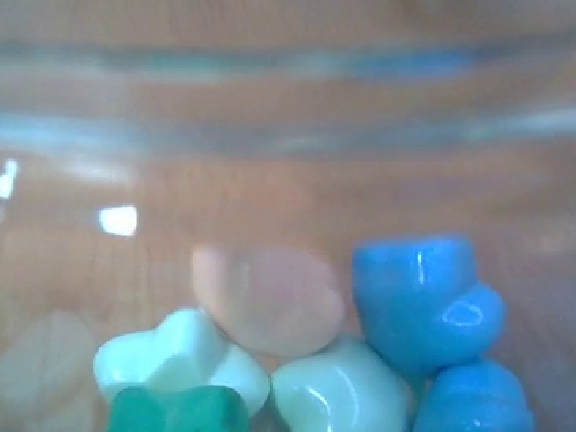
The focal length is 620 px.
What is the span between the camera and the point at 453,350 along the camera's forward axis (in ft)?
0.266

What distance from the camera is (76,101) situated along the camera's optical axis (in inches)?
8.69

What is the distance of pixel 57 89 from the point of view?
227 mm

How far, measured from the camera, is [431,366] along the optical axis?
0.270 feet

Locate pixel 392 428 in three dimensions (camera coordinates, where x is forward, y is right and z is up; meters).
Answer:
(0.078, 0.014, -0.028)

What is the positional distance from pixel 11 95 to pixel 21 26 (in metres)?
0.053

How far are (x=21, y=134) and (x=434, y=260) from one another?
0.167 m

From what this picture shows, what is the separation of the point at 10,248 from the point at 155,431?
118 mm

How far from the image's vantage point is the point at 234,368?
83 millimetres

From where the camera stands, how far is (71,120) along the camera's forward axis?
211mm

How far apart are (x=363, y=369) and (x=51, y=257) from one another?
11.0 centimetres

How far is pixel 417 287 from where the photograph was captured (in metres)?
0.083

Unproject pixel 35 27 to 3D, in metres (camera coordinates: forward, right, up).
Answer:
(0.260, -0.103, 0.077)

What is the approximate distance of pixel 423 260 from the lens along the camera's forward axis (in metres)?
0.083

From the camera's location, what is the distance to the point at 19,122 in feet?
0.696

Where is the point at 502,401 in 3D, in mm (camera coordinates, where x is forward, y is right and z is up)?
(75, 27, -23)

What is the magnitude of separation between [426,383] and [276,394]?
0.068 ft
